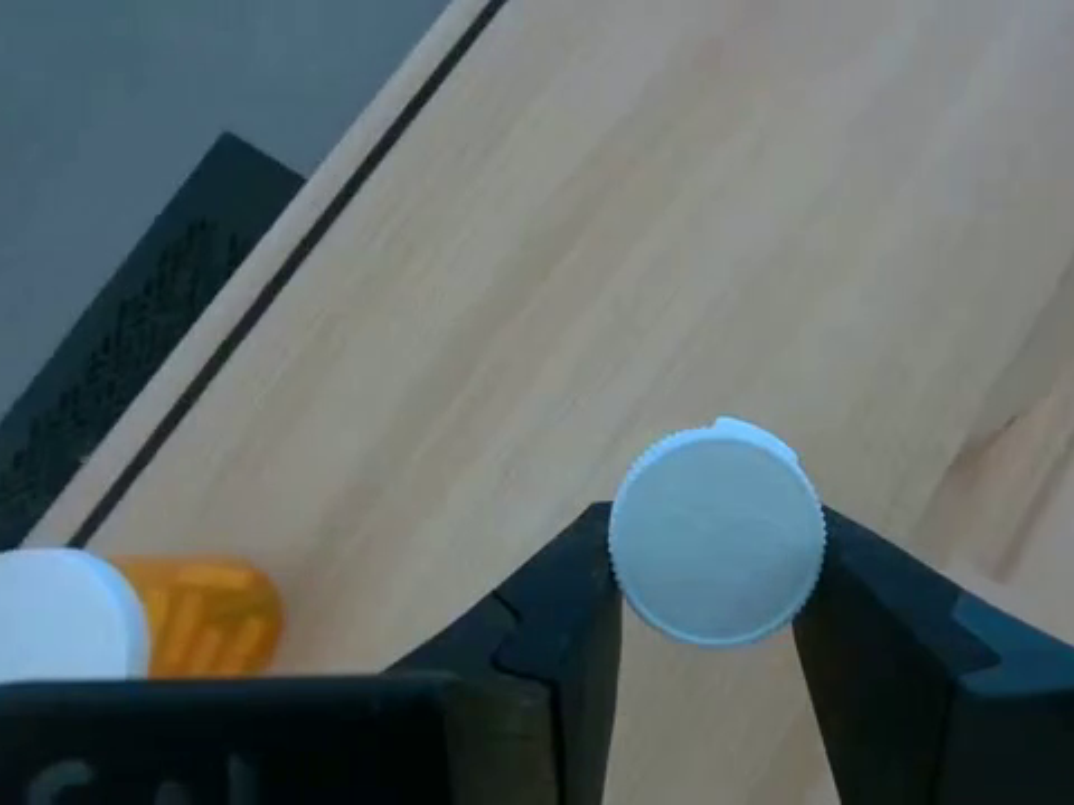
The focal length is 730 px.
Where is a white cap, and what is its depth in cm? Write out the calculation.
Pixel: (719, 517)
Edges: (682, 431), (752, 641)
Size in pixels = sqrt((752 - 682)^2 + (641 - 431)^2) = 221 px
Real size: about 2.7 cm
Depth = focal length * real size / size in pixels = 730 * 2.7 / 221 = 8.9 cm
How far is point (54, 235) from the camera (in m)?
1.193
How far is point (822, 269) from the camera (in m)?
0.218
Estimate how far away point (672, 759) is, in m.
0.196
